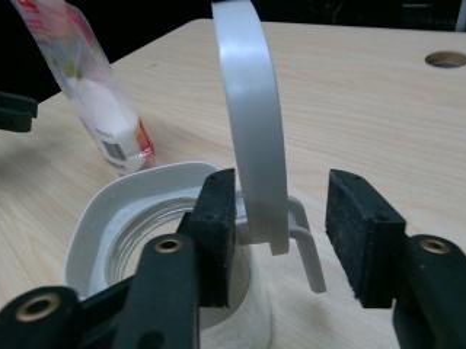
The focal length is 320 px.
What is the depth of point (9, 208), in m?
0.34
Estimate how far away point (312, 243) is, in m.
0.15
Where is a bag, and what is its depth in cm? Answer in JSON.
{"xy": [91, 93], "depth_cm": 26.6}
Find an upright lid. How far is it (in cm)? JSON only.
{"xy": [249, 109], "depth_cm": 7.7}
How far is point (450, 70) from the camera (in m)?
0.37
